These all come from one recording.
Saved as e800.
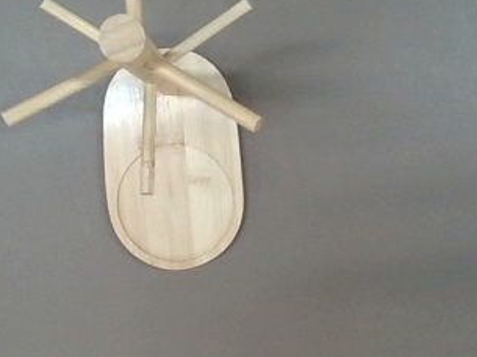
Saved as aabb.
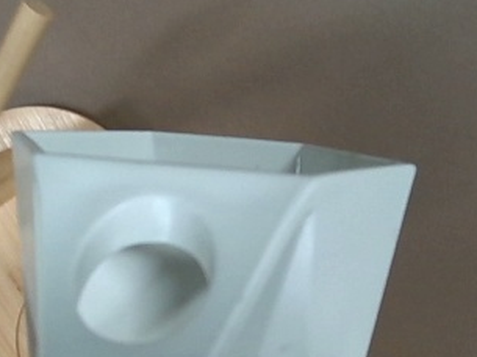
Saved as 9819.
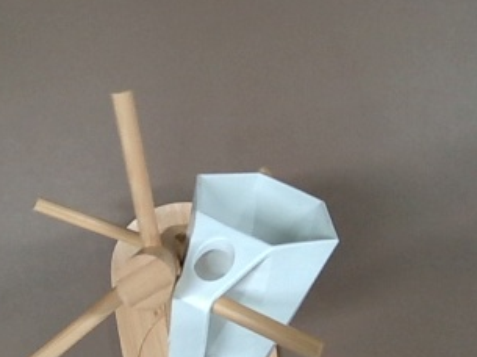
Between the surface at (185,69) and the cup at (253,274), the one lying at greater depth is the surface at (185,69).
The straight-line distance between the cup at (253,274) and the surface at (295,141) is 26.9 centimetres.
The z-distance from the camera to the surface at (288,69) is 55.5 centimetres.
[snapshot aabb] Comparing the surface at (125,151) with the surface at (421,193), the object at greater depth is the surface at (421,193).
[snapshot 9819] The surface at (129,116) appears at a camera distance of 27.6 centimetres.
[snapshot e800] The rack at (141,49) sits 32.5 centimetres from the camera.
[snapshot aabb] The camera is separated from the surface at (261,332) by 10.2 centimetres.
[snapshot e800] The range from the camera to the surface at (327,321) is 63.6 centimetres.
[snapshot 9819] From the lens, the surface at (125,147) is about 27.9 centimetres away.
